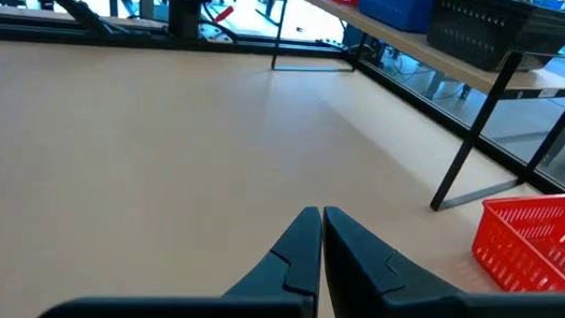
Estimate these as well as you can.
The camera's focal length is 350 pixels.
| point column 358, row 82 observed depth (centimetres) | 70.4 |
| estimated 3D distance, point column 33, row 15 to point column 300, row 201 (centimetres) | 51.4 |
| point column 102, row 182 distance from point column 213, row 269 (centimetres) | 13.4 |
